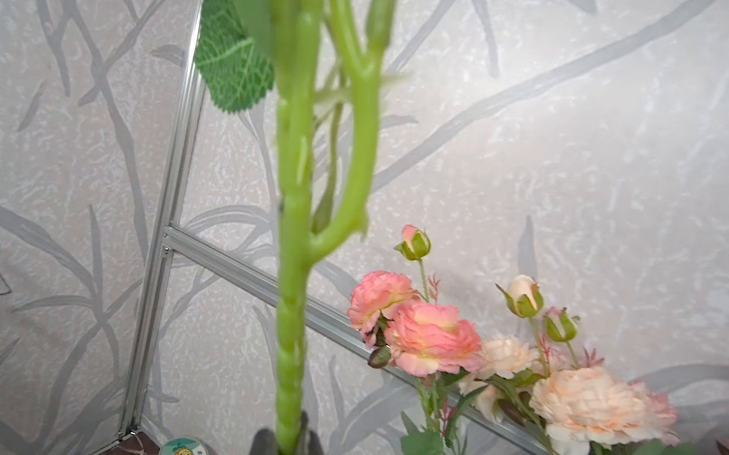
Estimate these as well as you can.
Work out how far the spot at pixel x=225, y=429 is from the camera's viewpoint.
(A) 69.9 cm
(B) 7.2 cm
(C) 15.4 cm
(D) 32.7 cm
A
Work out how far the spot at pixel x=64, y=130 is from the camera's viewpoint.
(A) 72.1 cm
(B) 25.7 cm
(C) 51.1 cm
(D) 36.2 cm
C
Work out how far the spot at pixel x=583, y=426 is from the camera's viewpoint.
(A) 8.1 cm
(B) 34.1 cm
(C) 3.9 cm
(D) 16.6 cm
B
Work out how far the spot at pixel x=139, y=302 is from the camera's viewpoint.
(A) 72.7 cm
(B) 110.5 cm
A
Work out how far the spot at pixel x=673, y=70 is from the camera's viewpoint.
(A) 126.9 cm
(B) 45.9 cm
(C) 211.1 cm
(D) 76.3 cm
B
Work out how far the spot at pixel x=507, y=390 is from the camera's viewpoint.
(A) 38.9 cm
(B) 61.4 cm
(C) 96.7 cm
(D) 24.7 cm
A
what is distance of the spot at pixel x=704, y=32 to the camera
(A) 44.9 cm
(B) 64.5 cm
A
Calculate the distance from the spot at pixel x=583, y=426 to the spot at pixel x=704, y=32.
(A) 56.0 cm
(B) 36.2 cm
B
